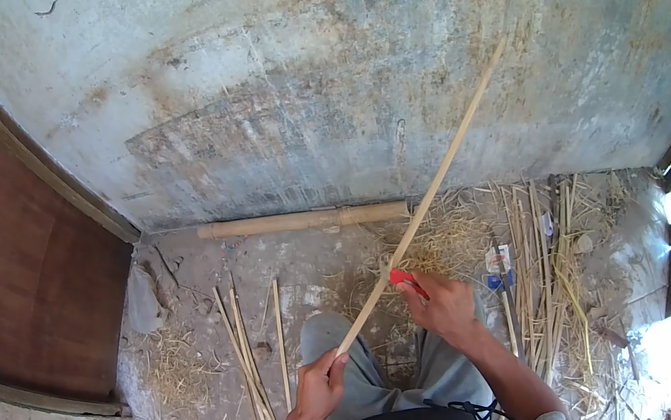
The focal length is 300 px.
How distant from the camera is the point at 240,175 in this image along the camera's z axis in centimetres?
96.3

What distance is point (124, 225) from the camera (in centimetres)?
112.5

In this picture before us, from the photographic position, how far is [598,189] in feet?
3.021

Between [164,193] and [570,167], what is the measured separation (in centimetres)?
161.4

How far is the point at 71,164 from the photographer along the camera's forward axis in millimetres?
794

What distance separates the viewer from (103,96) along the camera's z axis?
0.604 m

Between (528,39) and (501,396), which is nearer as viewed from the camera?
(501,396)

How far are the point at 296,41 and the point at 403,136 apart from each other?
0.421m

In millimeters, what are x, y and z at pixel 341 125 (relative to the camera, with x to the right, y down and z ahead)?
(16, -234, 811)

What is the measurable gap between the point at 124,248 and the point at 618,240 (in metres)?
2.195

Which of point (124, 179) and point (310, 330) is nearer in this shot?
point (310, 330)

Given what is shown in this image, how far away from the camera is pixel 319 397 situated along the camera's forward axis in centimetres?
37.8

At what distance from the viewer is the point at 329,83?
2.266 ft

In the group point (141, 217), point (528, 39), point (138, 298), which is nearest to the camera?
point (528, 39)

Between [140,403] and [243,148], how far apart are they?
1121mm

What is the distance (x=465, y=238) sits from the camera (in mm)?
967

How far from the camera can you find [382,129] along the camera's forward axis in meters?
0.831

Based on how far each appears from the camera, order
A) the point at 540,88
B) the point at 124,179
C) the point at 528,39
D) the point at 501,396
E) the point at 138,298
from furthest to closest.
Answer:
1. the point at 138,298
2. the point at 124,179
3. the point at 540,88
4. the point at 528,39
5. the point at 501,396

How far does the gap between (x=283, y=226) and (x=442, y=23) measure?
852 millimetres

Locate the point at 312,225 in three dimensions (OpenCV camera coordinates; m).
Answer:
(-0.081, 0.057, 1.085)

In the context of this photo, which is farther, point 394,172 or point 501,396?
point 394,172

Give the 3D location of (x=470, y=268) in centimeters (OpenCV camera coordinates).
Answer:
(45.0, 19.3, 92.2)

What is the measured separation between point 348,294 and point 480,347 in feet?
2.067
